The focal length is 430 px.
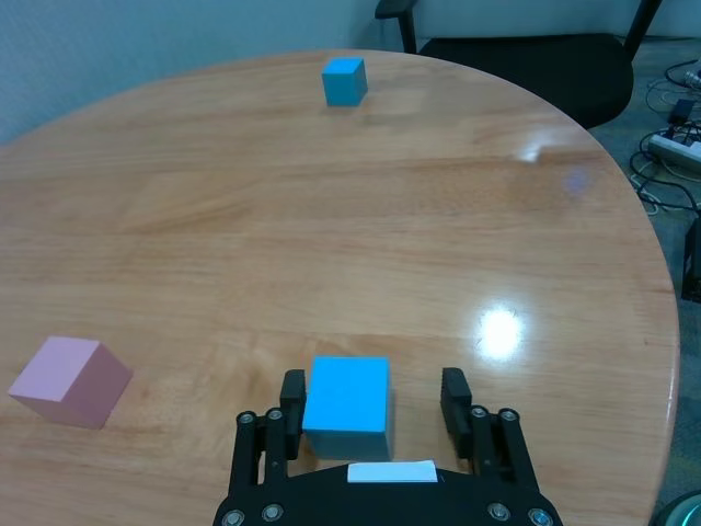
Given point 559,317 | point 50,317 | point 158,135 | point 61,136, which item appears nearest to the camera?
point 559,317

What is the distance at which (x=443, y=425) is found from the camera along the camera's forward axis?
0.177 metres

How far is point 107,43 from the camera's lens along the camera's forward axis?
1.765ft

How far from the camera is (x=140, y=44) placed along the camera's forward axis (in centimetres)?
57.9

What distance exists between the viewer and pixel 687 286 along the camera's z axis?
3.396 feet

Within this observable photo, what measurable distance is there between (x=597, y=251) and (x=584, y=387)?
0.083 meters

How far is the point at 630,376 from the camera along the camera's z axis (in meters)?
0.179

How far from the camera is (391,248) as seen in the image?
25.3 centimetres

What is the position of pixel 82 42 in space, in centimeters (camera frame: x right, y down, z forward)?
(-31.5, -27.0, 51.0)

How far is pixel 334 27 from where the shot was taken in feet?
3.405

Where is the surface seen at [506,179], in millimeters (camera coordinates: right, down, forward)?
(105, -58, 279)

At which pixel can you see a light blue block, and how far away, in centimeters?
(347,407), 15.3 centimeters

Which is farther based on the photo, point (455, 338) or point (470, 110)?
point (470, 110)

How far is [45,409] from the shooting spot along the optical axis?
191 mm

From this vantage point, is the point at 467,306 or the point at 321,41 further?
the point at 321,41

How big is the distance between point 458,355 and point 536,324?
40 mm

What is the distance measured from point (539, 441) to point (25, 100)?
0.579 m

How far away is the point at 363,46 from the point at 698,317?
3.558ft
